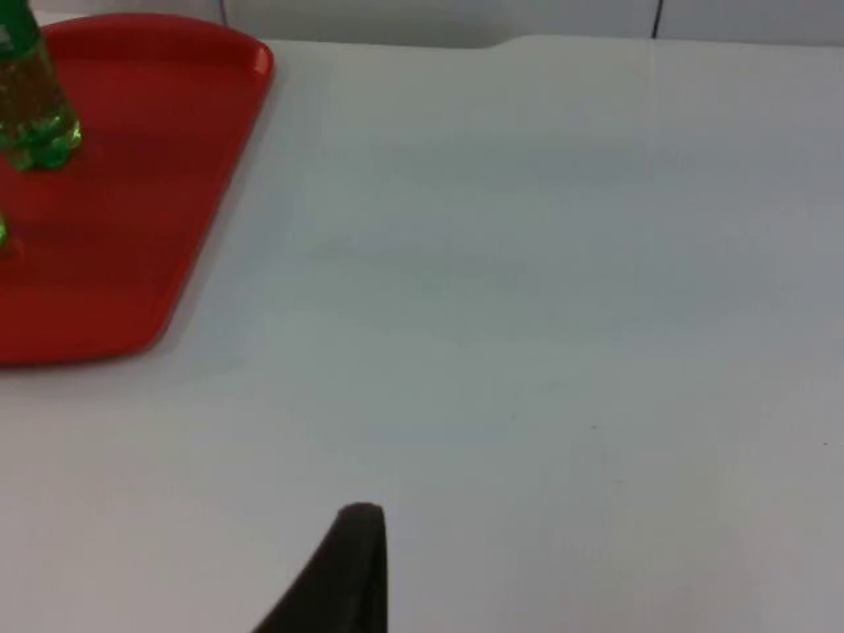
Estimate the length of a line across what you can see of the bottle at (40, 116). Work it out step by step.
True size ≈ 10.0 cm
Opposite edges: (40, 32), (40, 166)
Size in pixels = 166 - 32 = 134 px
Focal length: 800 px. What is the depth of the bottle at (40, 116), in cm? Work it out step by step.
Distance from the camera = focal length · true size / size in pixels = 800 · 10.0 / 134 = 59.7 cm
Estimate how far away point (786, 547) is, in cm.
40.5
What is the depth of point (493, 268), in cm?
54.1
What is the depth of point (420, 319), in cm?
51.4
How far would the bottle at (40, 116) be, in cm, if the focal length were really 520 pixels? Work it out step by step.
Distance from the camera = focal length · true size / size in pixels = 520 · 10.0 / 134 = 38.8 cm
